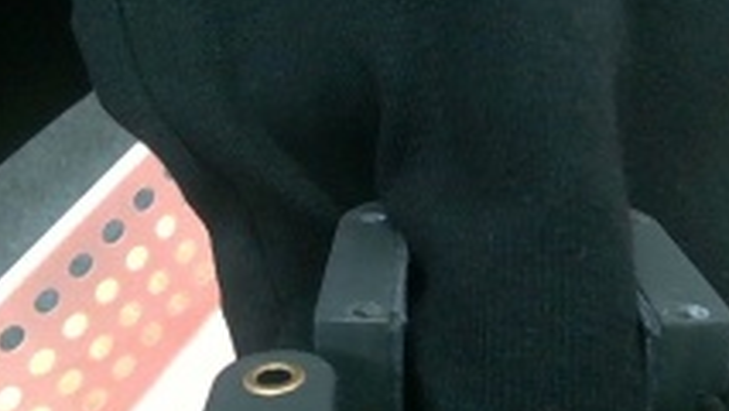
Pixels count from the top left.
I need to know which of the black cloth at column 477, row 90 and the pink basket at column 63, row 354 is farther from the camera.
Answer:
The pink basket
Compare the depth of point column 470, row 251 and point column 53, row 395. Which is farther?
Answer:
Point column 53, row 395
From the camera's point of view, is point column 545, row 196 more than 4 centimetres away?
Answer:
Yes
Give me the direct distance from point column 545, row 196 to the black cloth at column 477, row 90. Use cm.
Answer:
Roughly 1.5 centimetres
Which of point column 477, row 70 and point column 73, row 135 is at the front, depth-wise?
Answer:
Point column 477, row 70
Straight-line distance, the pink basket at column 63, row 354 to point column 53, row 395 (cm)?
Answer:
Roughly 1.5 centimetres
